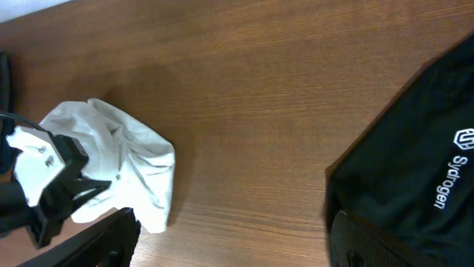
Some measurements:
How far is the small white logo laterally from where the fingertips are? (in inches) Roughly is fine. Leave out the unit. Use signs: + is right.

10

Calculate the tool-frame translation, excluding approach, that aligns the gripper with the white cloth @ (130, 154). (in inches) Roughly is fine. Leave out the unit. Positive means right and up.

[-6, -4]

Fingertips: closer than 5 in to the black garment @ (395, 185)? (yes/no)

no

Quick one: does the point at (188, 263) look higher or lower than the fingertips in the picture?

lower

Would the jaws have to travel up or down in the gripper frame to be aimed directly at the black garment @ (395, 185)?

down

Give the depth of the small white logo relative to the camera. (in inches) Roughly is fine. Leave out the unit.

10

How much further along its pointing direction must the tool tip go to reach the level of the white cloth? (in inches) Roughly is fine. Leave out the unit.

10

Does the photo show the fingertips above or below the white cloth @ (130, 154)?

below

